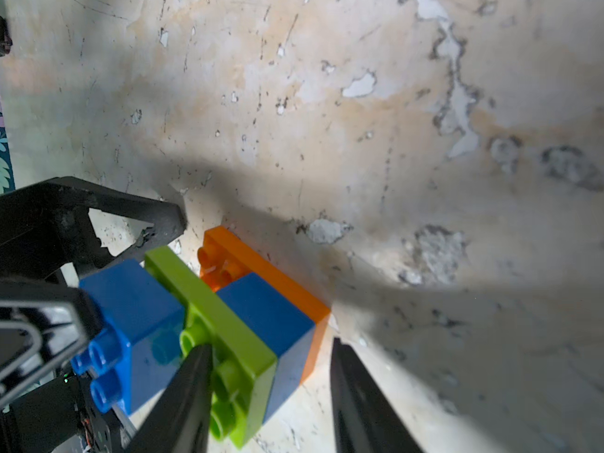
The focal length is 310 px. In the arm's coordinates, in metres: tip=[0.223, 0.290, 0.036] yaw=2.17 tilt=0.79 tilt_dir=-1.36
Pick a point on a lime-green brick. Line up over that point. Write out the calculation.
Lime-green brick: at (245, 368)
Going straight down, the gripper lands at: (263, 363)
Gap right in the image ≈ 0.003 m
Gap up in the image ≈ 0.006 m
Image right, in the arm's axes = (cos(yaw), sin(yaw)) = (cos(2.17), sin(2.17)) = (-0.564, 0.826)
Image up, in the arm's axes = (-sin(yaw), cos(yaw)) = (-0.826, -0.564)
Move = gap right × image right + gap up × image up = 0.003 × (-0.564, 0.826) + 0.006 × (-0.826, -0.564) = (-0.007, -0.001) m
Goal = tip + move = (0.223, 0.290) + (-0.007, -0.001) = (0.216, 0.289) m
Distance to move = √((-0.007)² + (-0.001)²) = 0.007 m
Lined up before moving (within 0.02 m)? 0.007 < 0.02, so yes
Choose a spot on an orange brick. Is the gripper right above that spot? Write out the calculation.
Orange brick: at (229, 259)
Going straight down, the gripper lands at: (263, 363)
Gap right in the image ≈ -0.034 m
Gap up in the image ≈ 0.016 m
Image right, in the arm's axes = (cos(yaw), sin(yaw)) = (cos(2.17), sin(2.17)) = (-0.564, 0.826)
Image up, in the arm's axes = (-sin(yaw), cos(yaw)) = (-0.826, -0.564)
Move = gap right × image right + gap up × image up = -0.034 × (-0.564, 0.826) + 0.016 × (-0.826, -0.564) = (0.006, -0.037) m
Goal = tip + move = (0.223, 0.290) + (0.006, -0.037) = (0.229, 0.253) m
Distance to move = √(0.006² + (-0.037)²) = 0.037 m
Lined up (within 0.02 m)? 0.037 ≥ 0.02, so no
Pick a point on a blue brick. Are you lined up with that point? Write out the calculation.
Blue brick: at (269, 314)
Going straight down, the gripper lands at: (263, 363)
Gap right in the image ≈ -0.004 m
Gap up in the image ≈ 0.010 m
Image right, in the arm's axes = (cos(yaw), sin(yaw)) = (cos(2.17), sin(2.17)) = (-0.564, 0.826)
Image up, in the arm's axes = (-sin(yaw), cos(yaw)) = (-0.826, -0.564)
Move = gap right × image right + gap up × image up = -0.004 × (-0.564, 0.826) + 0.010 × (-0.826, -0.564) = (-0.006, -0.009) m
Goal = tip + move = (0.223, 0.290) + (-0.006, -0.009) = (0.217, 0.281) m
Distance to move = √((-0.006)² + (-0.009)²) = 0.011 m
Lined up (within 0.02 m)? 0.011 < 0.02, so yes
